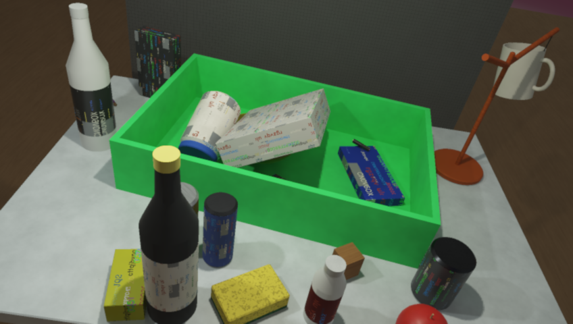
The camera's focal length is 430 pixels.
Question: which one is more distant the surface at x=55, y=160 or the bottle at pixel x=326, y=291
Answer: surface at x=55, y=160

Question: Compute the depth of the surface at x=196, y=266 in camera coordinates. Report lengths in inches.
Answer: 23.7

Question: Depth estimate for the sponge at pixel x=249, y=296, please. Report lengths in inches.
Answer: 26.3

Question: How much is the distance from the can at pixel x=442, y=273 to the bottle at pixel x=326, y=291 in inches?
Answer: 7.9

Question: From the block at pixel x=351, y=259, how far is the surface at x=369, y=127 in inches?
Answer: 17.7

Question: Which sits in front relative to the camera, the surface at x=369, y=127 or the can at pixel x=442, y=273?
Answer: can at pixel x=442, y=273

